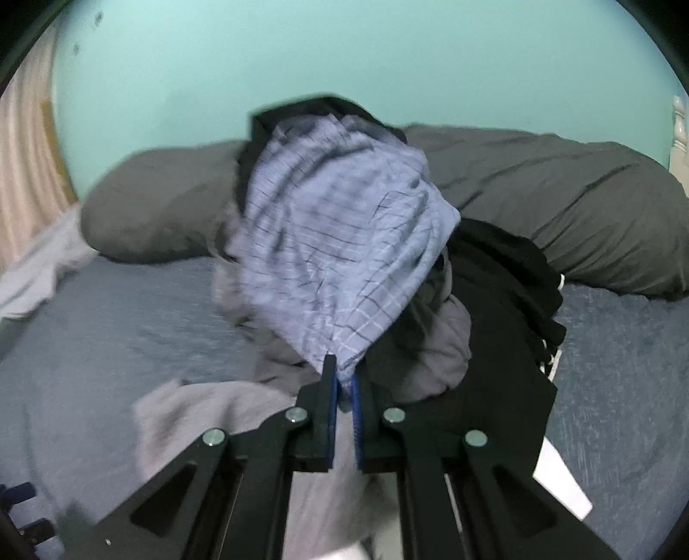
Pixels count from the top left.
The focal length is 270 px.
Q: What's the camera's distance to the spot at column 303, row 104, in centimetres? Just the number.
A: 29
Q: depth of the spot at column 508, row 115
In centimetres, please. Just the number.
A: 40
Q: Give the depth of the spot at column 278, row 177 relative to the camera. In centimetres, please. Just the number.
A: 18
